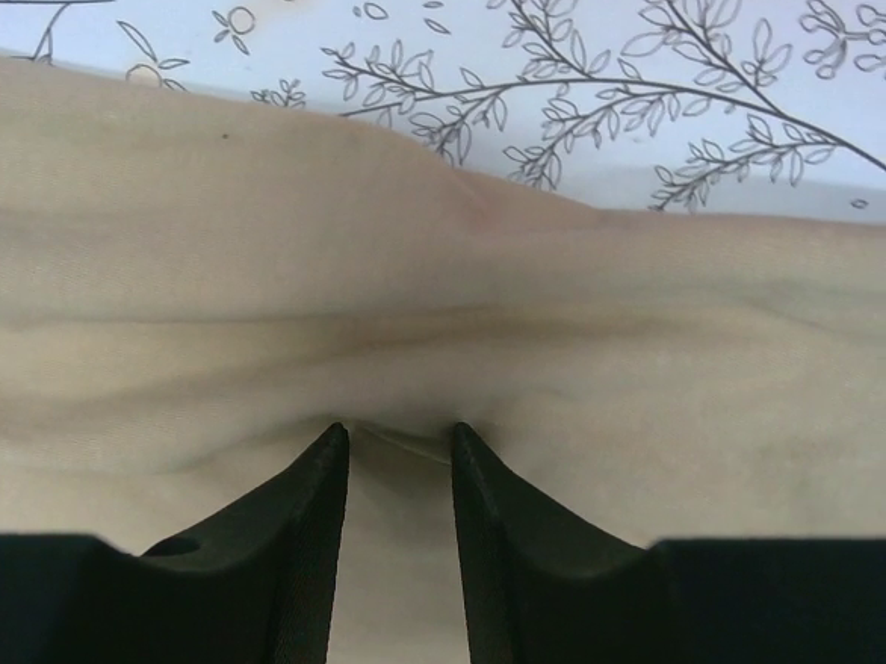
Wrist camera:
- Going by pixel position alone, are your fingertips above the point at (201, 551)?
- Yes.
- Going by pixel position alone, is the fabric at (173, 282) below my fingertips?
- No.
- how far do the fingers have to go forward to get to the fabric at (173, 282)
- Something like 25 millimeters.
